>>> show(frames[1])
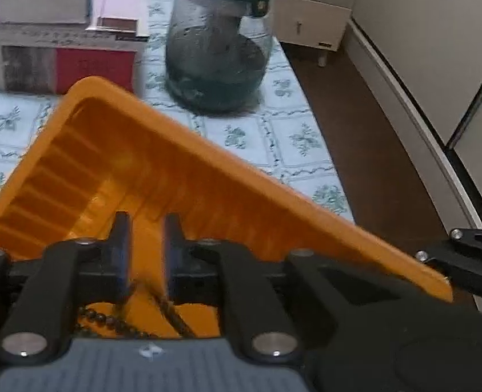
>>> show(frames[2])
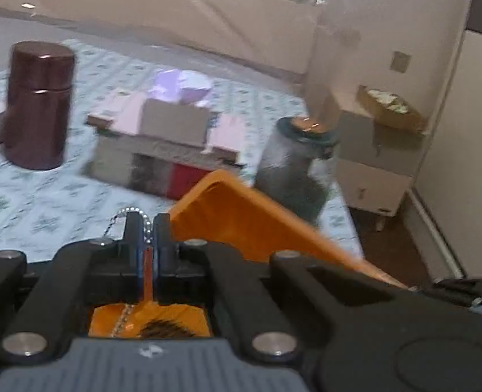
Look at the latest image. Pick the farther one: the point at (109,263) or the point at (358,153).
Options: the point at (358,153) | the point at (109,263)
the point at (358,153)
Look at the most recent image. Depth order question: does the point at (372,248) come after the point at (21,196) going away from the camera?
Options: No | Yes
Yes
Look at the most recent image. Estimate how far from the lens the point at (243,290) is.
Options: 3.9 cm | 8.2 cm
8.2 cm
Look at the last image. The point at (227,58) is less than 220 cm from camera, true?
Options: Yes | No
Yes
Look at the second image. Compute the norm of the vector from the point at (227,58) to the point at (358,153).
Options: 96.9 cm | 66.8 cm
66.8 cm
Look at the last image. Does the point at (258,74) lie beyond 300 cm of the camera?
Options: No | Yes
No
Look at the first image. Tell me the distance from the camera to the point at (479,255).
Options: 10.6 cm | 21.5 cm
21.5 cm
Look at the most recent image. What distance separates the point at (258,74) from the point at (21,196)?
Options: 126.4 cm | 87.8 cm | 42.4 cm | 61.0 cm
126.4 cm
